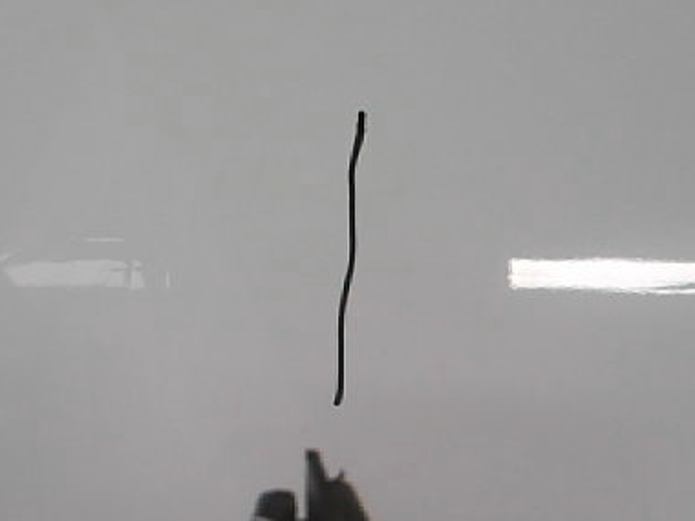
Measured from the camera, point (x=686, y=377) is 377mm away.
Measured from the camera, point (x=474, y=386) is 396mm away.
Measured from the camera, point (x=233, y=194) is 434mm away.
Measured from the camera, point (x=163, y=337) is 433mm away.
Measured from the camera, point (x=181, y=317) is 432mm away.
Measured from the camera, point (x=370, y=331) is 410mm away.
